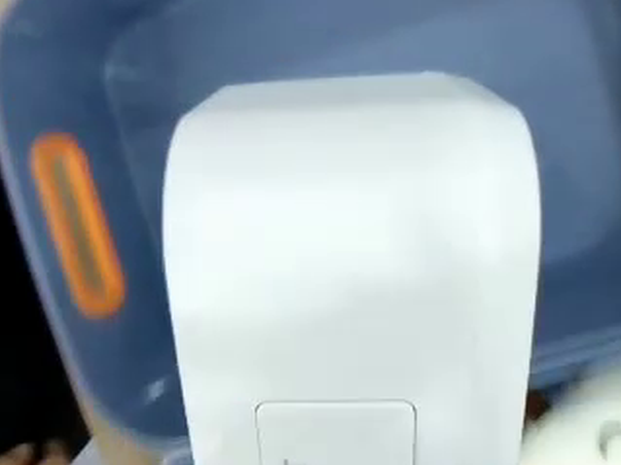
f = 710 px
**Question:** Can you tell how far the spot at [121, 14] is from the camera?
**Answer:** About 33 cm

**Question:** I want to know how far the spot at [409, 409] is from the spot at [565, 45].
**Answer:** About 25 cm

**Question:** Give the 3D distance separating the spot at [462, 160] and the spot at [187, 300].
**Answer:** About 4 cm

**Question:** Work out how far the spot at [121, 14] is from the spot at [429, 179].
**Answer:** About 29 cm

